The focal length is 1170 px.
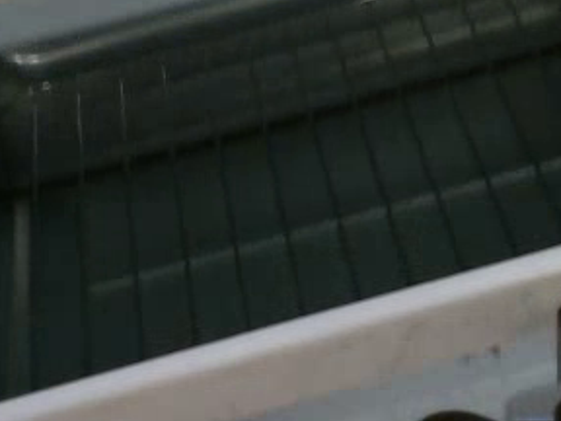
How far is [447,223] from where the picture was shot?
0.563 m

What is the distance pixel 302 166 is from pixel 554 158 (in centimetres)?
12.9

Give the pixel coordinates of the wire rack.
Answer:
(353, 190)

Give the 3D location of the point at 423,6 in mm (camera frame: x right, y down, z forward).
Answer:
(81, -115, 658)

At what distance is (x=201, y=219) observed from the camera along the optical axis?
1.975 ft

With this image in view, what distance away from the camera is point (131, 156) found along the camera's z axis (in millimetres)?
640

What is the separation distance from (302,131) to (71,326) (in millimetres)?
155

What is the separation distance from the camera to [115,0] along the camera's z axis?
0.866ft

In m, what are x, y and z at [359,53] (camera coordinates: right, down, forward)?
(0.043, -0.087, 0.648)

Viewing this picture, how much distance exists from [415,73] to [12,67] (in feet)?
0.753

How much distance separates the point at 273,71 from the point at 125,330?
0.570 feet

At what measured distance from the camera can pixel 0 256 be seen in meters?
0.594

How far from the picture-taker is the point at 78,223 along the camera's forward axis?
0.616 metres

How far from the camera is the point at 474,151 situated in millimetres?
587

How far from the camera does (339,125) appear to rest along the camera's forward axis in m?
0.622
